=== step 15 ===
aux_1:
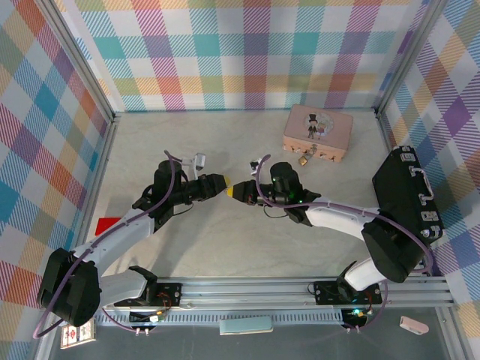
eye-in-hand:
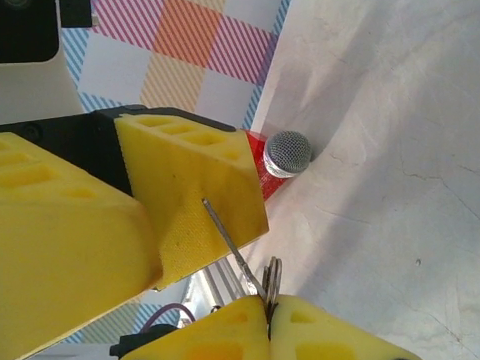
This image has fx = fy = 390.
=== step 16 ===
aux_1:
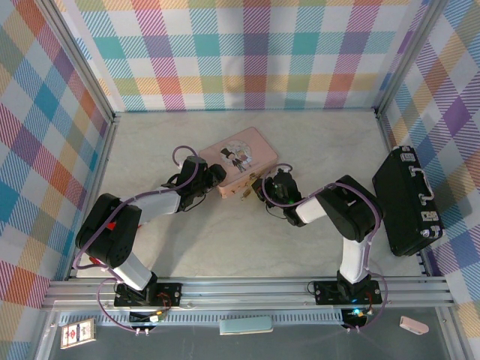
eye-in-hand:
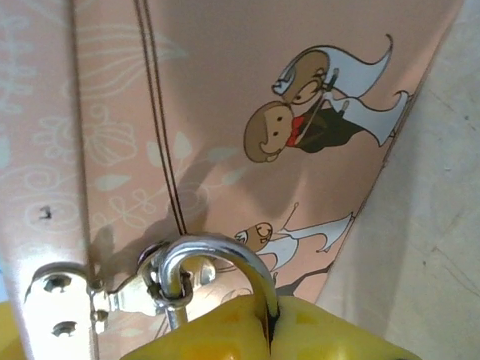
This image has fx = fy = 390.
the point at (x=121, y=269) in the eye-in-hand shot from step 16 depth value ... 0.084 meters
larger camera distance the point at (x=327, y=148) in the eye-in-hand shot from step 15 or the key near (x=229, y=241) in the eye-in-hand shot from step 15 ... the point at (x=327, y=148) in the eye-in-hand shot from step 15
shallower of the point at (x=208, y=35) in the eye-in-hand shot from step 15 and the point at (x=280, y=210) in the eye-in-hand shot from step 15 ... the point at (x=280, y=210) in the eye-in-hand shot from step 15
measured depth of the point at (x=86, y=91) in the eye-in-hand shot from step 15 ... 0.583 meters
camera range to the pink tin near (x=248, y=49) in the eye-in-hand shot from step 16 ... 0.062 meters
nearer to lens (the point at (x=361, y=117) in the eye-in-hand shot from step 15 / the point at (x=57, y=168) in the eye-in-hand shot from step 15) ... the point at (x=57, y=168) in the eye-in-hand shot from step 15
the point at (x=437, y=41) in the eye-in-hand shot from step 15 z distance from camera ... 0.287 meters
